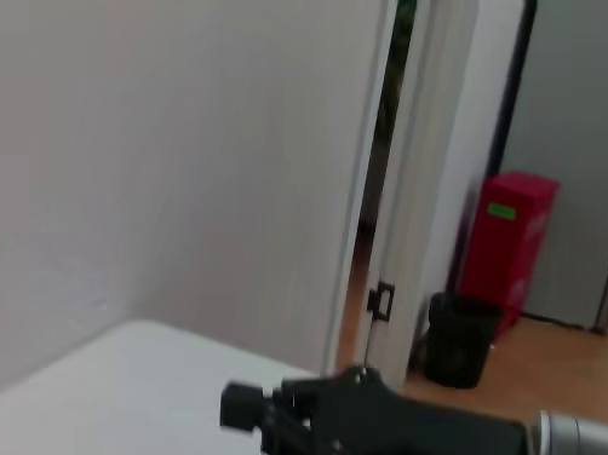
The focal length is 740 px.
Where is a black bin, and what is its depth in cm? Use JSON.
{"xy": [464, 323], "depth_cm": 223.5}
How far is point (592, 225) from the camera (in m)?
2.612
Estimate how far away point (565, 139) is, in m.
2.543
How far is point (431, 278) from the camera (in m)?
2.249
